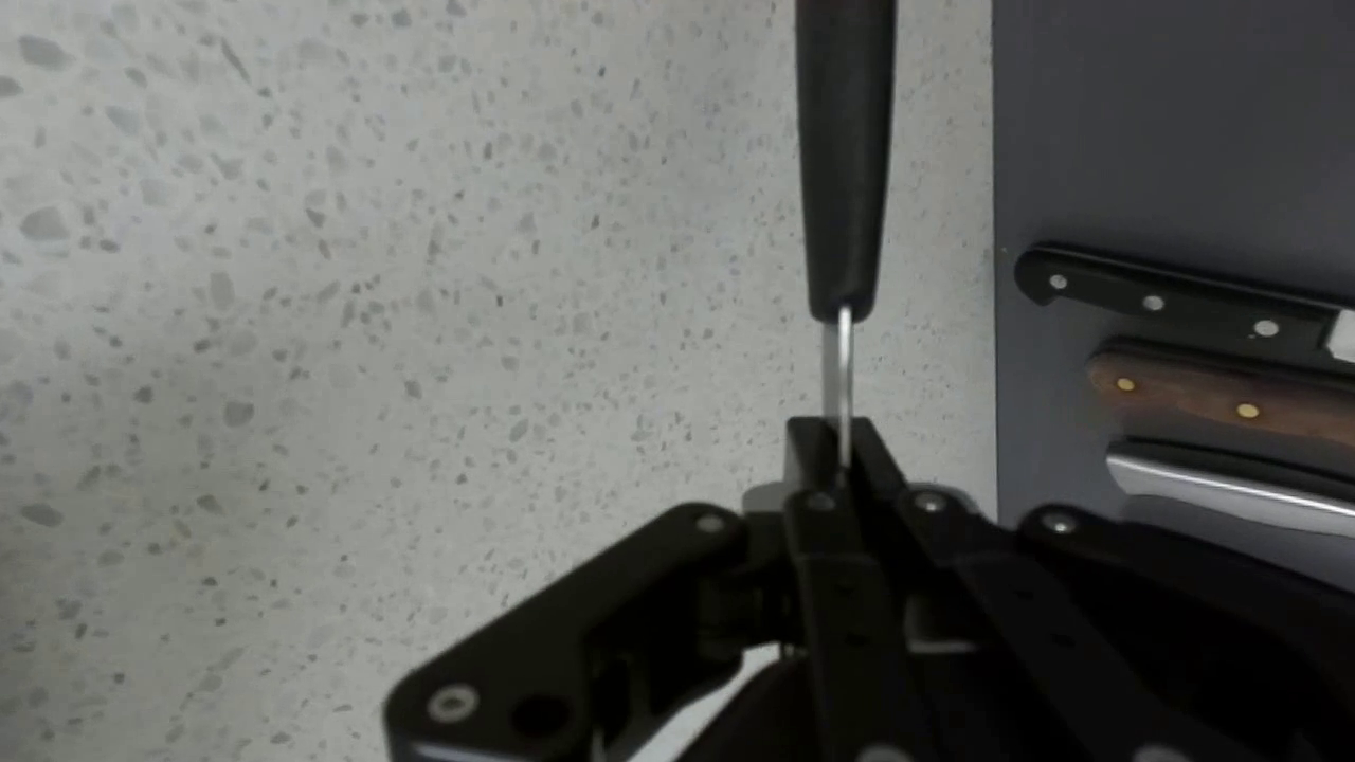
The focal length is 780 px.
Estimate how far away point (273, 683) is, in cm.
14.7
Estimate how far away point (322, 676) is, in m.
0.155
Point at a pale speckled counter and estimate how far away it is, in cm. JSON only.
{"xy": [318, 424], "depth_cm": 14.0}
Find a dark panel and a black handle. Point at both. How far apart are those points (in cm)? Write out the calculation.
Dark panel: pixel (1166, 127), depth ~ 28.0 cm
Black handle: pixel (844, 158), depth ~ 13.7 cm
Gap across the image ~ 15.5 cm
Depth gap = 28.0 - 13.7 = 14.3 cm
Distance = sqrt(gap across the image**2 + depth gap**2) = sqrt(15.5**2 + 14.3**2) = 21.1 cm
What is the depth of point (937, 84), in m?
0.274
